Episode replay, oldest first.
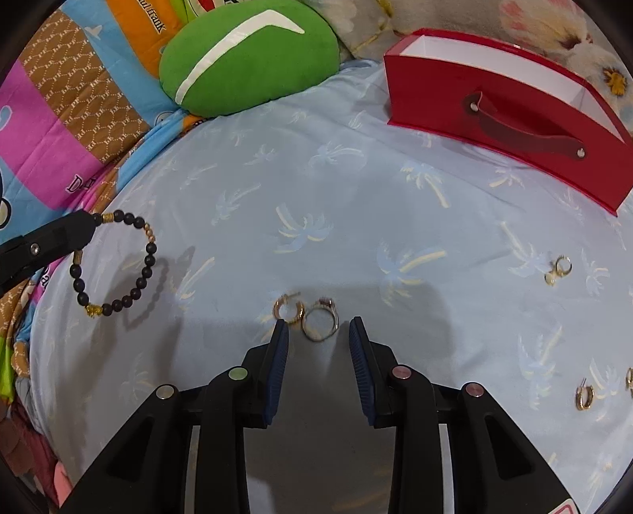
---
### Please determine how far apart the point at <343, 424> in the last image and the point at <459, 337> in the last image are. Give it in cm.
Around 7.5 cm, point to point.

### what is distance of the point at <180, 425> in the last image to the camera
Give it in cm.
Somewhere near 5.6 cm.

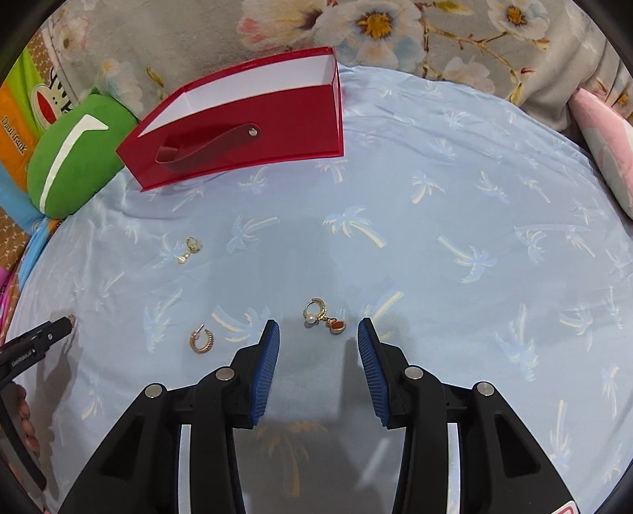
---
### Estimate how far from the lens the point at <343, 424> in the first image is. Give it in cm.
About 9.9 cm from the camera.

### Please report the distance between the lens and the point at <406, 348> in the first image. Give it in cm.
The point at <406, 348> in the first image sits about 11.5 cm away.

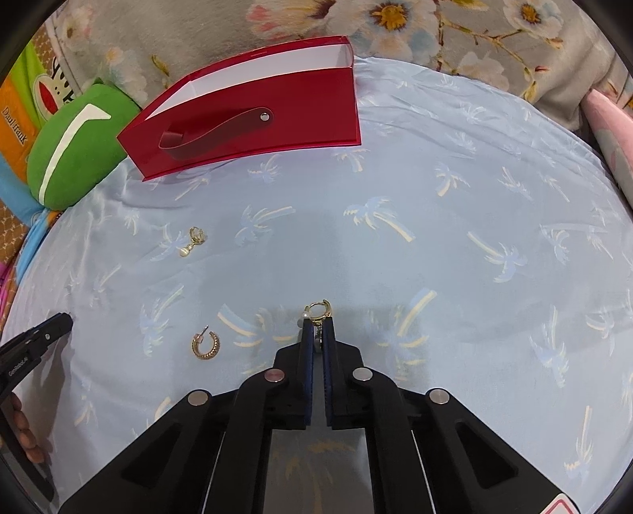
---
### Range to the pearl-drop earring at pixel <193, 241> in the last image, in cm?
About 18.8 cm from the camera.

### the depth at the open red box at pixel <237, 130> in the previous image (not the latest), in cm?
The open red box at pixel <237, 130> in the previous image (not the latest) sits about 24.4 cm away.

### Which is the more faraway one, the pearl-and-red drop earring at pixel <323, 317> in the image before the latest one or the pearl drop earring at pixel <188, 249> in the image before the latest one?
Looks like the pearl drop earring.

